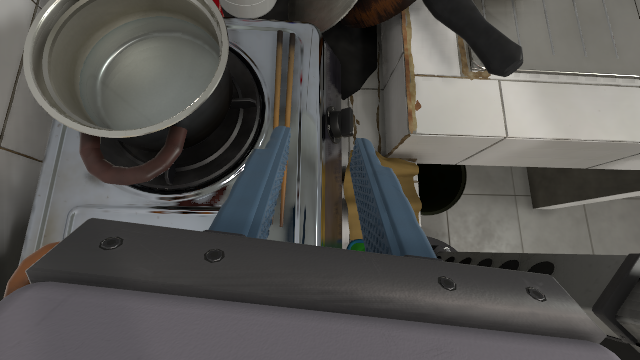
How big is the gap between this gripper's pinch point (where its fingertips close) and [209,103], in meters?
0.156

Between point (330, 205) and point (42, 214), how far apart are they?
0.342 meters

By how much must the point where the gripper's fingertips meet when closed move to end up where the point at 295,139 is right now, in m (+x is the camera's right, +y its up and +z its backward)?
(-0.033, 0.031, -0.179)

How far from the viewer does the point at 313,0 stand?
0.467m

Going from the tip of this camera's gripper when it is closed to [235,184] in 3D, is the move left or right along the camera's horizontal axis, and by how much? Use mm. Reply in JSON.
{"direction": "left", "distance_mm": 36}

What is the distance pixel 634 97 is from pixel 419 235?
540 millimetres

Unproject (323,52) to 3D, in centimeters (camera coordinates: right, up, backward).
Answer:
(0.5, 18.6, -42.8)

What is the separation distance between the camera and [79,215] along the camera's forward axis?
0.345m

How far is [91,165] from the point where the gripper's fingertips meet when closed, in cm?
21.0

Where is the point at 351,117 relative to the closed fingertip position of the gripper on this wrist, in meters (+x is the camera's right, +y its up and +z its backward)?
(0.045, 0.068, -0.217)

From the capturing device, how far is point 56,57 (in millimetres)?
291

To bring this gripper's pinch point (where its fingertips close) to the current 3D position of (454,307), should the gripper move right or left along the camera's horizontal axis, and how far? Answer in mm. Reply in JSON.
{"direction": "right", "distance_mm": 30}

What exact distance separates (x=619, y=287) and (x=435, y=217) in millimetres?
787

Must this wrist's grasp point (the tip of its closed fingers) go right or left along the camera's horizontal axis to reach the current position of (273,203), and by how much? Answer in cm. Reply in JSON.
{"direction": "left", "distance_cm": 2.3}

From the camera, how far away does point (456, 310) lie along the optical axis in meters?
0.068

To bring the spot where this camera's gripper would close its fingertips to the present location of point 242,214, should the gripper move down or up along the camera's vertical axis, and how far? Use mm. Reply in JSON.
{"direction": "down", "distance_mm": 34}

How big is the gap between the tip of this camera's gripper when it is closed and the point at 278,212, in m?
0.176

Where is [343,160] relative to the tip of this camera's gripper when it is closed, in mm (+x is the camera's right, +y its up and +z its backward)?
(38, 10, -275)

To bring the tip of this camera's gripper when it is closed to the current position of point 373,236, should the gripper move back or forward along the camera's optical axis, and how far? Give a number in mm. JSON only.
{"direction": "back", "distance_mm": 85}

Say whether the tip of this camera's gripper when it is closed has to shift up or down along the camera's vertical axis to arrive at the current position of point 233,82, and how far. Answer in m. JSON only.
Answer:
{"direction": "up", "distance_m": 0.109}
